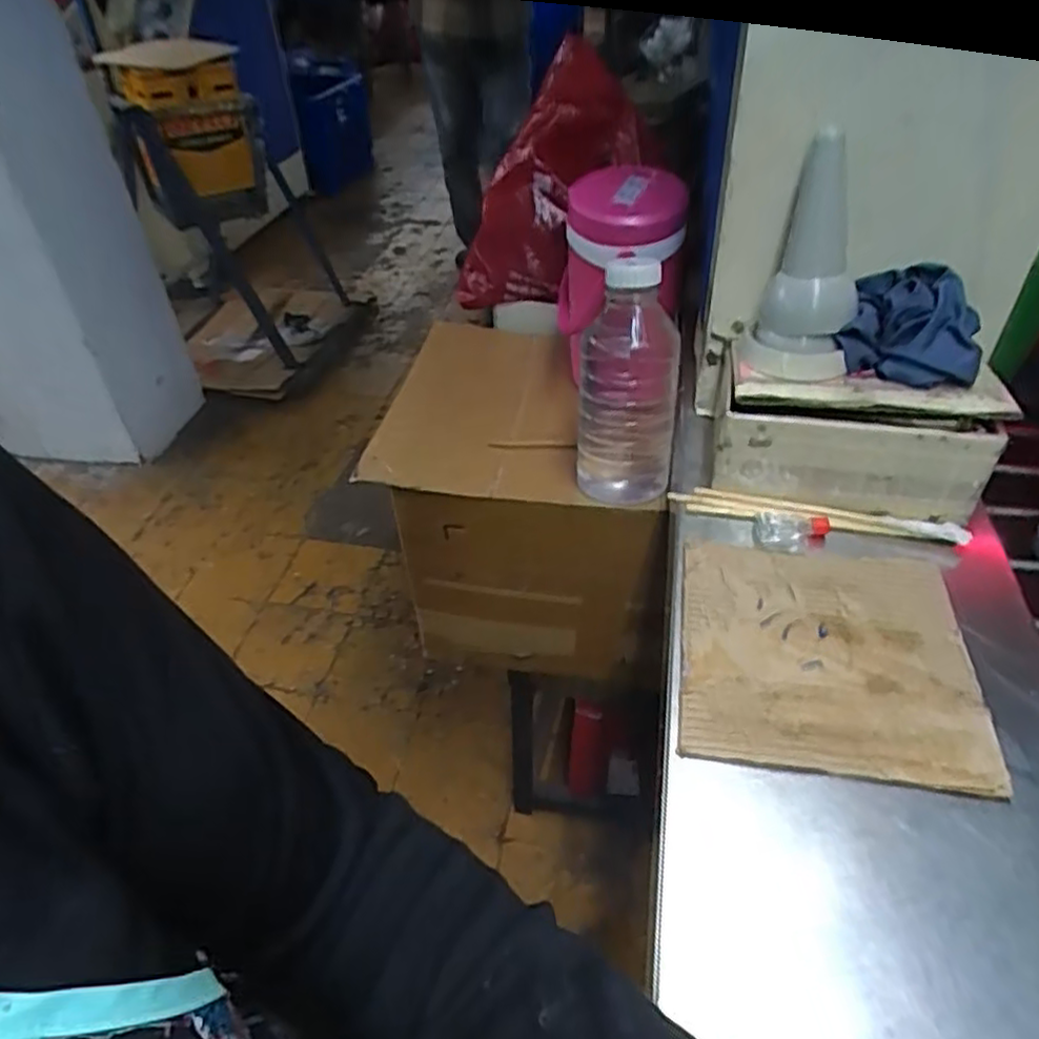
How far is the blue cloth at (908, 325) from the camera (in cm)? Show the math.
Endpoints: (838, 332), (979, 332)
Real span ≈ 10.3 cm
Span in the image = 979 - 838 = 141 px
Focal length ≈ 730 px
Depth = focal length × real span / span in the image = 730 × 10.3 / 141 = 53.3 cm
